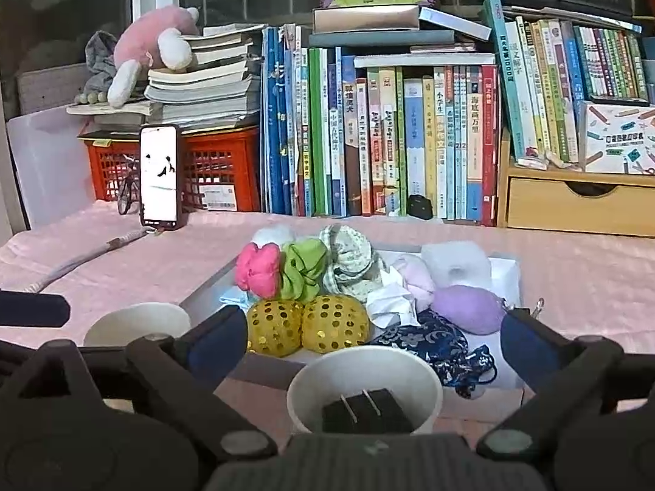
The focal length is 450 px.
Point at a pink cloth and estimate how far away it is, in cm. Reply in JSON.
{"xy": [644, 294], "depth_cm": 42.6}
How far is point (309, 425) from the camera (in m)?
0.204
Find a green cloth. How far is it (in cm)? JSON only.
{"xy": [303, 264], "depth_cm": 39.5}
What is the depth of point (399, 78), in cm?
64.0
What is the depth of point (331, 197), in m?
0.706
